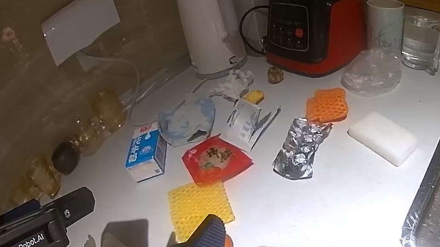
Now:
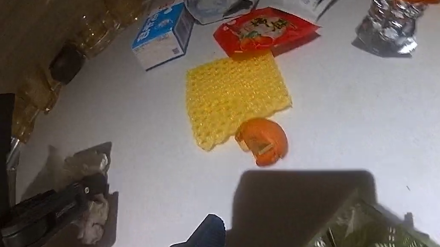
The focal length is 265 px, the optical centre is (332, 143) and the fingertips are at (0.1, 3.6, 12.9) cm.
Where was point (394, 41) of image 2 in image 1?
[301, 166]
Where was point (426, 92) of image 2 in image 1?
[318, 204]
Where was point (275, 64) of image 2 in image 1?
[224, 189]
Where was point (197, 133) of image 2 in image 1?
[180, 236]
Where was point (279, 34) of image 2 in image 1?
[225, 165]
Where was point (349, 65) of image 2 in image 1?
[270, 188]
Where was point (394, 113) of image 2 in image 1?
[295, 222]
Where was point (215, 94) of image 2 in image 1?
[188, 210]
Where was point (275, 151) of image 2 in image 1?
out of view
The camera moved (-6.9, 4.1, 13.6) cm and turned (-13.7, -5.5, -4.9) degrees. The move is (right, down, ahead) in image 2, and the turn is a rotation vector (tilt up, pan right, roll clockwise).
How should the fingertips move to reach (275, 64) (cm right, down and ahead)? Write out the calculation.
Match in image 1: (224, 189)
Lens distortion: too large to triangulate
Depth by eye ≈ 22.9 cm
Right of the camera ≈ -5.2 cm
Down from the camera ≈ -7.1 cm
Offset = (right, down, depth) − fingertips = (-5.2, -7.1, 22.9) − (0.1, 3.6, 12.9) = (-5.3, -10.7, 10.0) cm
Between the fingers? no
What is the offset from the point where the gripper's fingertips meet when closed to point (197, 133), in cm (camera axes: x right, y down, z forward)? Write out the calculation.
Match in image 1: (180, 236)
Lens distortion: too large to triangulate
Depth by eye ≈ 19.7 cm
Right of the camera ≈ -11.0 cm
Down from the camera ≈ -0.8 cm
Offset = (right, down, depth) − fingertips = (-11.0, -0.8, 19.7) − (0.1, 3.6, 12.9) = (-11.1, -4.4, 6.8) cm
Between the fingers? no
